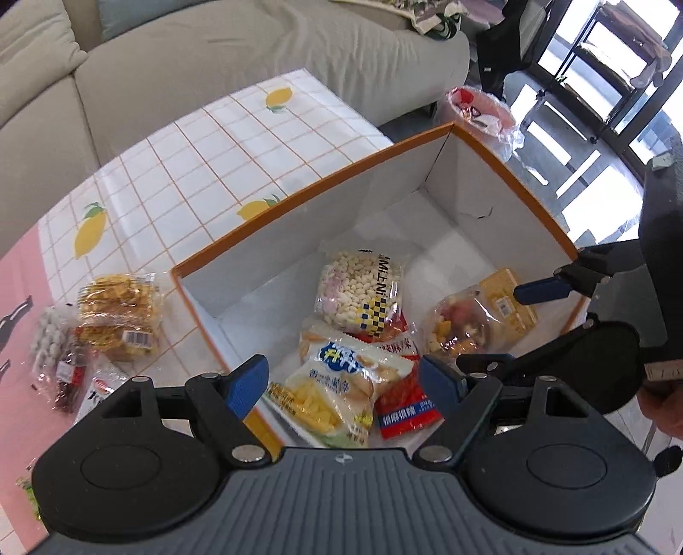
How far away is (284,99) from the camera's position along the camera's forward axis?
1.383ft

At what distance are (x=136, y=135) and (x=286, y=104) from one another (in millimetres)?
241

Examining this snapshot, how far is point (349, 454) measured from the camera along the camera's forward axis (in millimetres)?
61

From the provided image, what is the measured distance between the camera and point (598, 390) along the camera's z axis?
10.1 centimetres

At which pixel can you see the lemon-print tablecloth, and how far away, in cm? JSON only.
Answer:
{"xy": [205, 149], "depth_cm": 36.7}

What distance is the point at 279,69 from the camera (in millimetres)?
473

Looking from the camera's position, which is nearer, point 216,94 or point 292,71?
point 216,94

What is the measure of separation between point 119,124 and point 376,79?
0.549 m

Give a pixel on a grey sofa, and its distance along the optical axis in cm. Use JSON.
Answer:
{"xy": [213, 51], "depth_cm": 45.1}

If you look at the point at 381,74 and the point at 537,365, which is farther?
the point at 381,74

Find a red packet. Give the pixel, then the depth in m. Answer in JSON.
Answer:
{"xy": [406, 405], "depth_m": 0.263}

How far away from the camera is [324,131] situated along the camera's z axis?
1.314 ft

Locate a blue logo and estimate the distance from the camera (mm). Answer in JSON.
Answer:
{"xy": [339, 358], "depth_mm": 239}

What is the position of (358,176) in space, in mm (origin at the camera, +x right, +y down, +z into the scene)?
(12, -89, 251)

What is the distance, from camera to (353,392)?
232 mm

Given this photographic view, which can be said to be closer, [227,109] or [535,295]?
[535,295]

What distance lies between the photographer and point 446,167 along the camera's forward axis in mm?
326

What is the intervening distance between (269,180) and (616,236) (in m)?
1.926

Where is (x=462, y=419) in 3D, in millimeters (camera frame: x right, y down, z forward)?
(30, 34, 72)

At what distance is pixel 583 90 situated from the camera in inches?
46.94

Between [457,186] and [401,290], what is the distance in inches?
5.50

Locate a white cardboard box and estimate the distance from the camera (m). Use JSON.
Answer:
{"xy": [307, 194], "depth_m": 0.225}
